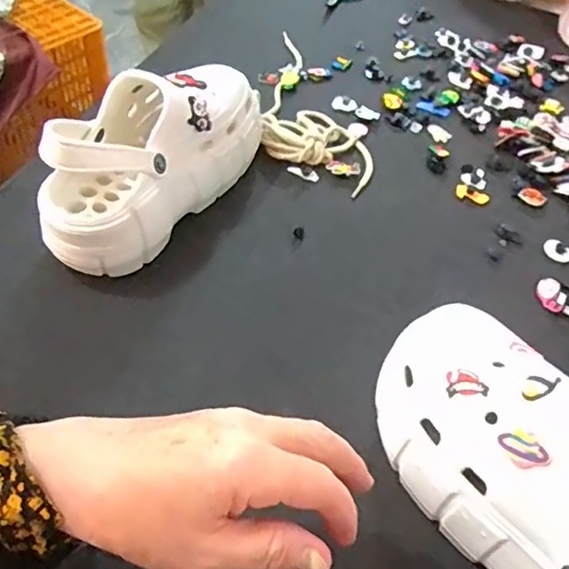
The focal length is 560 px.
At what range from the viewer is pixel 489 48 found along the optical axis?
2.565 feet

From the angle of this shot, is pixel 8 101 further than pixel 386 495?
Yes

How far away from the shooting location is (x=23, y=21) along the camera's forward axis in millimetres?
1436

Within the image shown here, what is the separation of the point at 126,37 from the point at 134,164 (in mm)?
2150

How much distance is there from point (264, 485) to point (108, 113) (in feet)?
1.152

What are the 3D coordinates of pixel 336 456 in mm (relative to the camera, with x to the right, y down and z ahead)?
(24, 80, 272)

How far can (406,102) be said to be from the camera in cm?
67.4

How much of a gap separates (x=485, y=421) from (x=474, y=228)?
0.899 feet

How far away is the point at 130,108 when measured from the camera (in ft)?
1.660

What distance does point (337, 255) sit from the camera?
52.1 cm

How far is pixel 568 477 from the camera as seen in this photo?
11.95 inches

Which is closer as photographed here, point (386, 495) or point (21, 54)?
point (386, 495)

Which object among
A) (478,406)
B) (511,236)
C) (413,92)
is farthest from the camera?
(413,92)

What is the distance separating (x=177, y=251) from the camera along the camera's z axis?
49.4cm

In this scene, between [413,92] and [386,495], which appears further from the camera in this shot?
[413,92]

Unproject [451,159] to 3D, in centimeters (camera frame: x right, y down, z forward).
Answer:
(17.9, -13.6, 61.9)

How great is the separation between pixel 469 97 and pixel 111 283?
0.496m

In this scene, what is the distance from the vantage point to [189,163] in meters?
0.477

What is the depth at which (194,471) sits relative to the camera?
222mm

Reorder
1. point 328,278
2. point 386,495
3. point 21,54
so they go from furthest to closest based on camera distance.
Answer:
point 21,54
point 328,278
point 386,495

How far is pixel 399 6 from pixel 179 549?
2.745ft

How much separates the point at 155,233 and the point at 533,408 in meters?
0.299

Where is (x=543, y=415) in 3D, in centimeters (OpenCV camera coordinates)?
(14.0, 7.1, 32.3)
